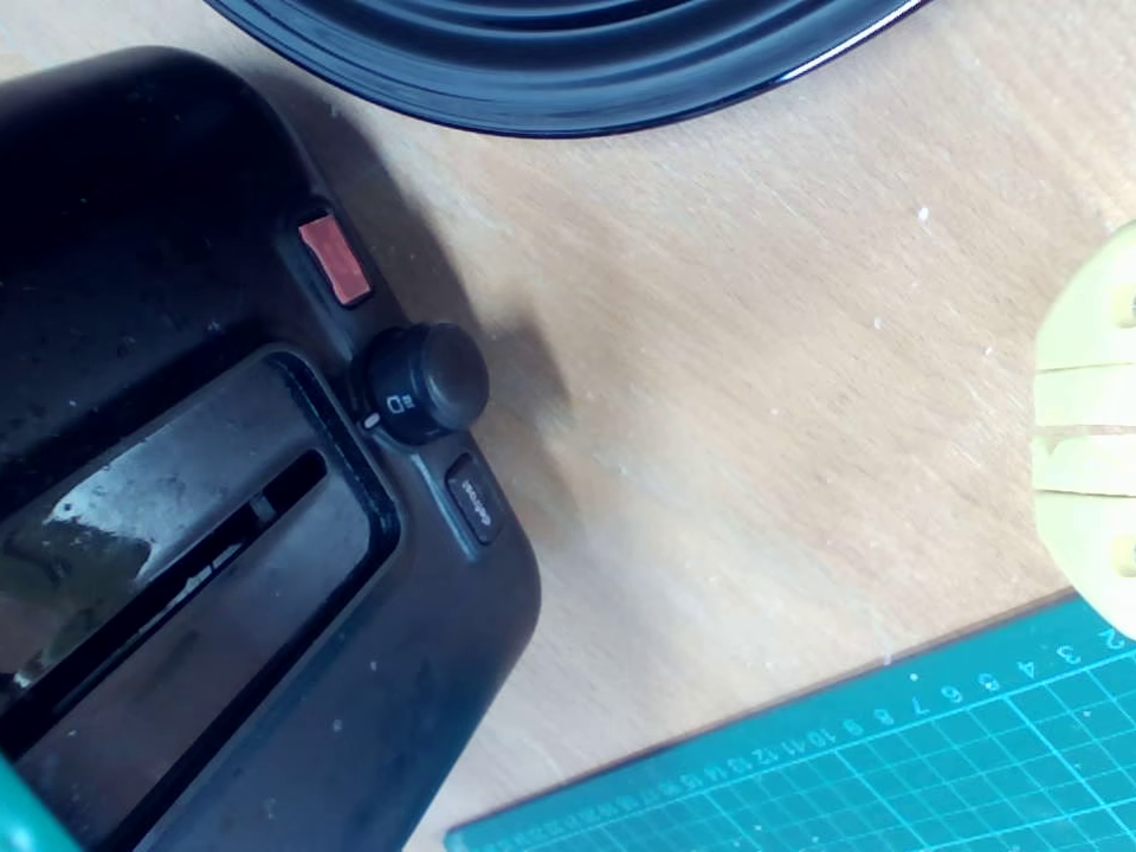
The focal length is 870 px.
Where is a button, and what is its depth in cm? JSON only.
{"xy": [469, 483], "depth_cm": 29.1}
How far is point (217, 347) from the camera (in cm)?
22.4
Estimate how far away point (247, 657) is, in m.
0.217
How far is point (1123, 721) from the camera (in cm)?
28.8
